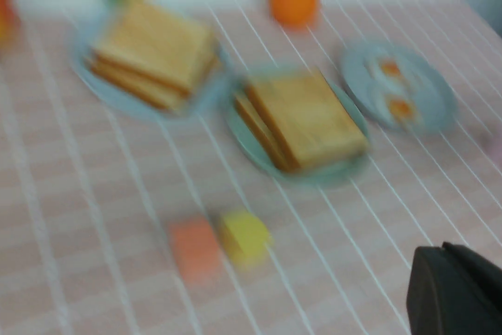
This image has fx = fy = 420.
From this photo, how wide is the orange cube near (193, 241)? (Unit: centimetres)
3.8cm.
Say which is nearer to the lens: the plate near (426, 90) or the orange cube near (193, 241).
The orange cube.
